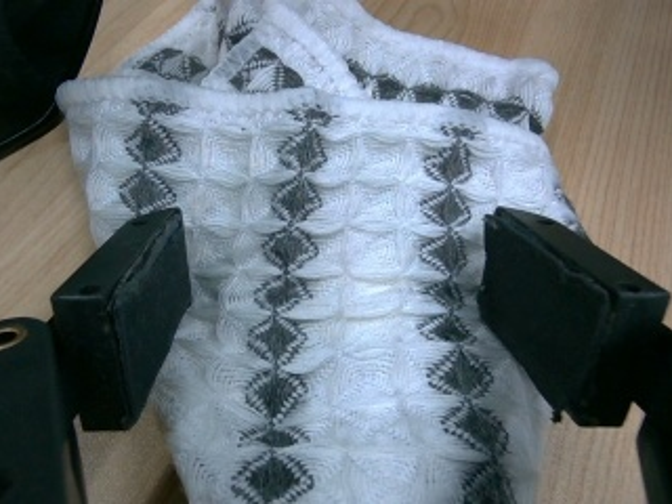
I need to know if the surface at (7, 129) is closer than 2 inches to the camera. No.
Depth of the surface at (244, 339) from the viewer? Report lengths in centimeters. 9.0
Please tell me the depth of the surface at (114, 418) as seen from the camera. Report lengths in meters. 0.065
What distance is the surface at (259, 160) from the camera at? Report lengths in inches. 4.0
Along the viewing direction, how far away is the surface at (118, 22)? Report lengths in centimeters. 14.2
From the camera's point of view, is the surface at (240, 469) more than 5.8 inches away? No.
